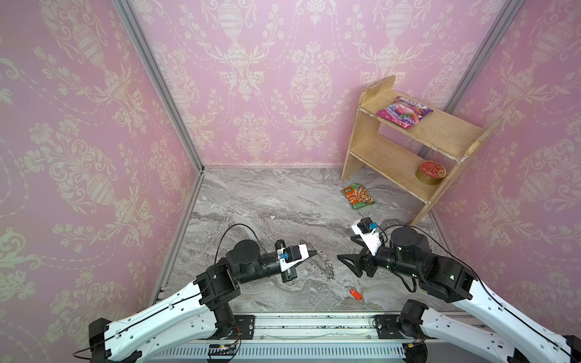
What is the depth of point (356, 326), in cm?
75.9
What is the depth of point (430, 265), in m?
0.507
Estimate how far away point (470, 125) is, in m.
0.768
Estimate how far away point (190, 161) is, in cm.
119.4
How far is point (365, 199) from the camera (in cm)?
108.8
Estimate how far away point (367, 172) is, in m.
1.212
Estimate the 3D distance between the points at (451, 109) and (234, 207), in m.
1.061
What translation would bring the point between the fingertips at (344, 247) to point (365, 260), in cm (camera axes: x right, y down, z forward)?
2.8, 0.6, -10.5
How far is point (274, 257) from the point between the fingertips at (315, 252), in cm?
11.8
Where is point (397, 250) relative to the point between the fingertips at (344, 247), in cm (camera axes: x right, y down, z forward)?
8.1, -3.6, -16.5
